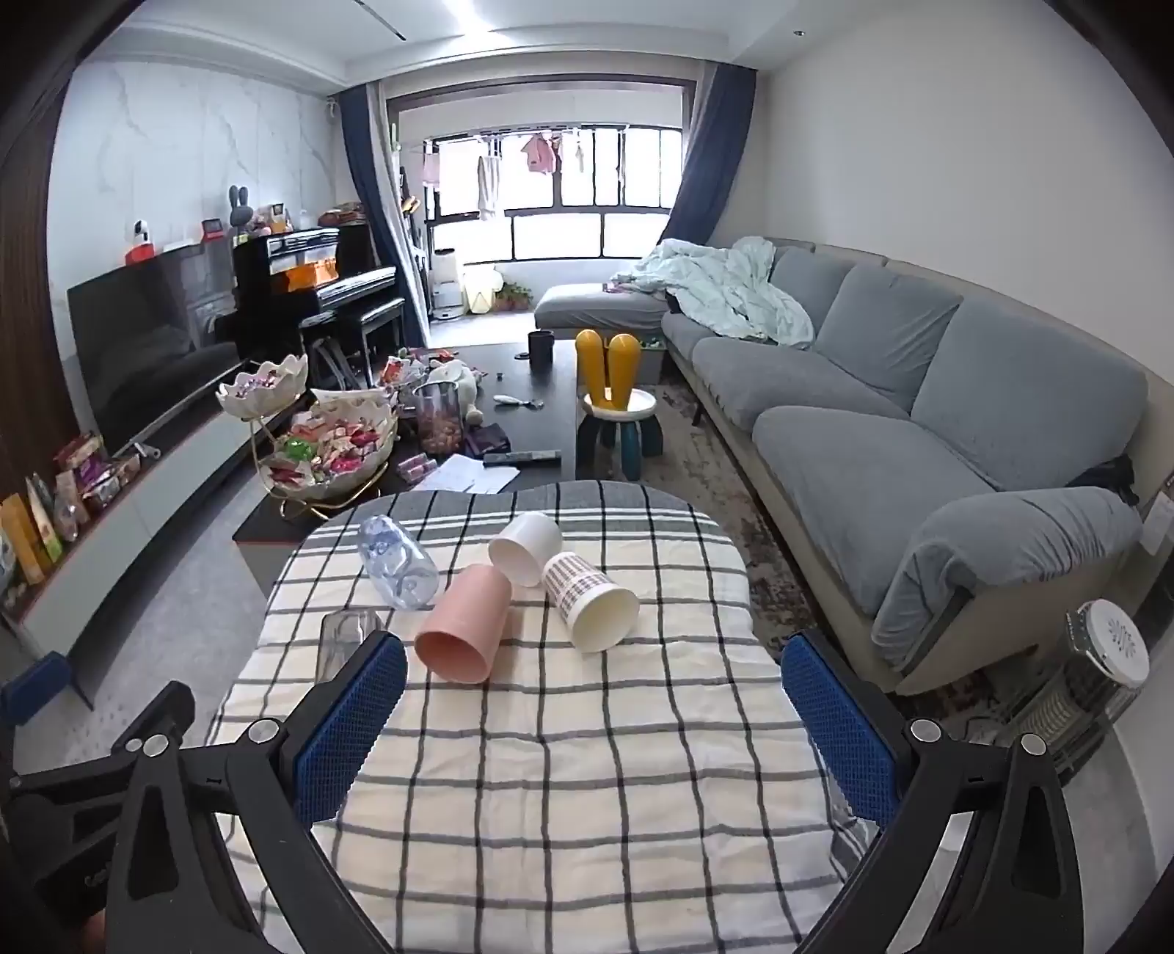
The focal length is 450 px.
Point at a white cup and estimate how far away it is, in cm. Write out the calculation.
Pixel: (523, 548)
Edge pixels: (507, 526), (545, 564)
Size in the image = sqrt((545 - 507)^2 + (564 - 526)^2) = 54 px
Actual size: about 5.7 cm
Distance = focal length * actual size / size in the image = 450 * 5.7 / 54 = 47.5 cm
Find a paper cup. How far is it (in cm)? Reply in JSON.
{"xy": [601, 610], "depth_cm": 40.0}
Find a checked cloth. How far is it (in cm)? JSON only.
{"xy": [642, 796], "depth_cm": 30.0}
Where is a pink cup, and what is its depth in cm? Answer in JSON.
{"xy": [475, 604], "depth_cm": 39.1}
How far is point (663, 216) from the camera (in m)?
4.048
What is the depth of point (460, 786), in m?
0.303
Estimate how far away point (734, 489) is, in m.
1.540
